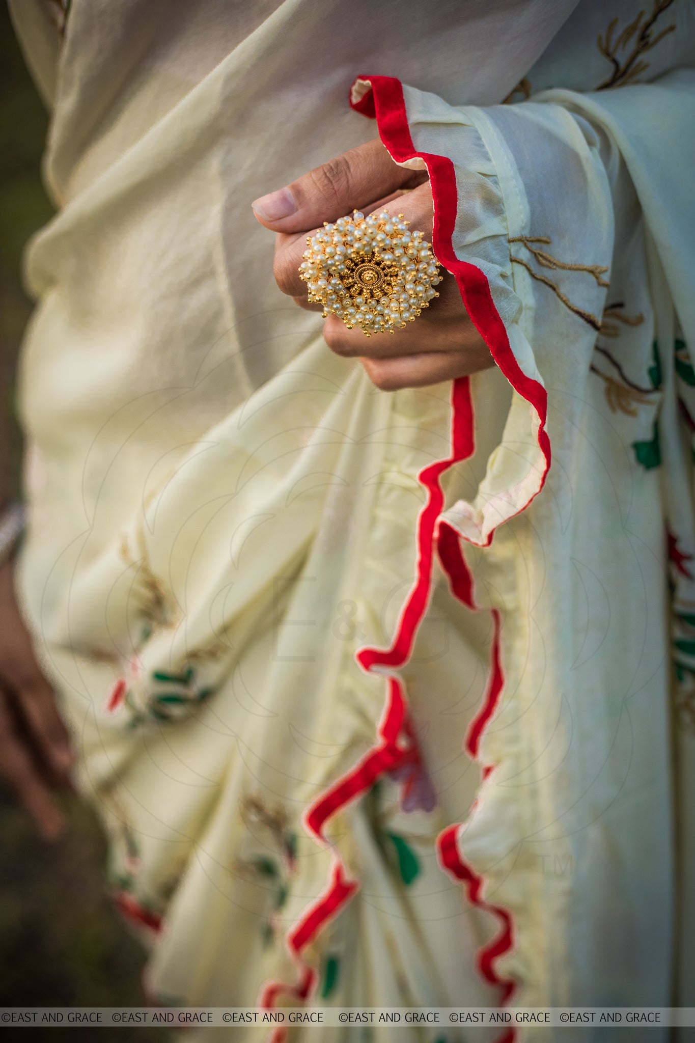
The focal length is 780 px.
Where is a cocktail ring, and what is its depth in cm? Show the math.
Location: (370, 271)
Endpoints: (303, 256), (436, 285)
Size in the image = sqrt((436 - 303)^2 + (285 - 256)^2) = 136 px
Physical size ≈ 4.8 cm
Distance = focal length * physical size / size in the image = 780 * 4.8 / 136 = 27.5 cm
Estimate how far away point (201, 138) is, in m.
0.328
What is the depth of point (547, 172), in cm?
29.6
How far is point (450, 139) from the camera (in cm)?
28.0
